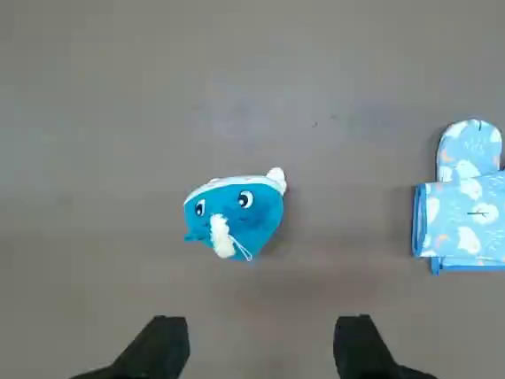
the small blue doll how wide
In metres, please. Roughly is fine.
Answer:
0.14 meters or so.
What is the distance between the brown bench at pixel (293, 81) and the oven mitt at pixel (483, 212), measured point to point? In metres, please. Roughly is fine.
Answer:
About 0.39 meters.
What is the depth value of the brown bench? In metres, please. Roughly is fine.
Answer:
The depth is 0.58 meters.
